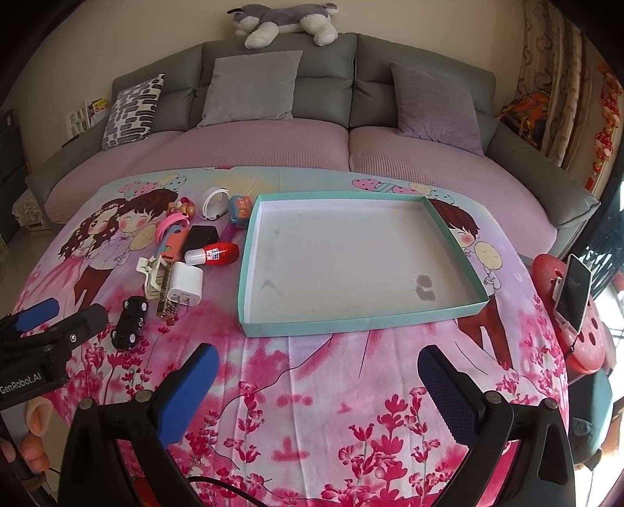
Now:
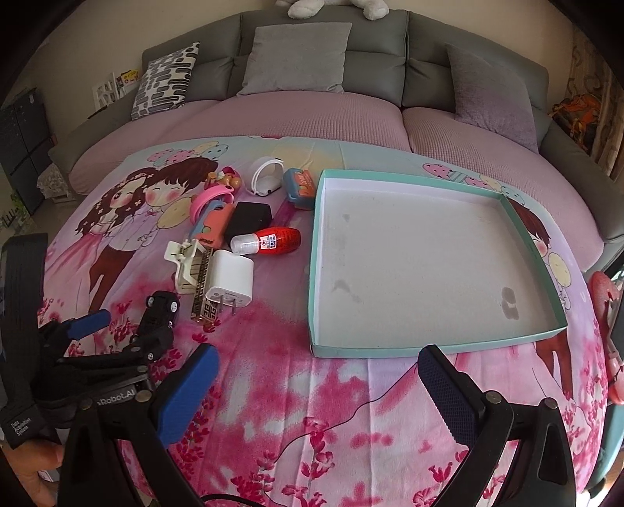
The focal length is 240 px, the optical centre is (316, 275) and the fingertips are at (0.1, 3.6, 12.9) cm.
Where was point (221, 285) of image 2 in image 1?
[177, 286]
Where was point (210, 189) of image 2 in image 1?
[170, 216]
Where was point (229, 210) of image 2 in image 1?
[185, 233]
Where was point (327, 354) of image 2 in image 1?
[255, 333]
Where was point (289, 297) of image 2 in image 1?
[230, 296]
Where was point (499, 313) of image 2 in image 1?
[412, 296]
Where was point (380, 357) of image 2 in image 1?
[299, 335]
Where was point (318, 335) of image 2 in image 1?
[248, 320]
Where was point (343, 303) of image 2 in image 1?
[269, 297]
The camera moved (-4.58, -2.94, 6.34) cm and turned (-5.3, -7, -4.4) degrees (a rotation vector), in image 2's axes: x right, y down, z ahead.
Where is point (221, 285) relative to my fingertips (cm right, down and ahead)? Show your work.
Same point in image 1: (177, 286)
Lens distortion: noticeable, but triangulation still works here
Corrected for the turn = (177, 286) rotated by (5.3, 7, 4.4) degrees = (214, 255)
Shift in y = 255 - 285 = -30 px
Pixels from centre = 255 - 275 = -20 px
Depth = (focal length * move down - pixels from centre * move ahead) / shift = (240 * (-2.94) - (-20) * 6.34) / (-30) = (-705.6 - (-126.8)) / (-30) = -578.8 / (-30) = 19.3 cm
Right of the camera ~ -8.1 cm
Down from the camera ~ 0.9 cm
Offset = (right, down, depth) - fingertips = (-8.1, 0.9, 19.3) - (0.1, 3.6, 12.9) = (-8.2, -2.7, 6.4) cm
Between the fingers? no
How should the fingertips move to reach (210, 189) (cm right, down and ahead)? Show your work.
Same point in image 1: (170, 216)
Lens distortion: too large to triangulate
Estimated depth ~ 25.5 cm
Right of the camera ~ -12.7 cm
Down from the camera ~ -10.3 cm
Offset = (right, down, depth) - fingertips = (-12.7, -10.3, 25.5) - (0.1, 3.6, 12.9) = (-12.8, -13.9, 12.6) cm
Between the fingers? no
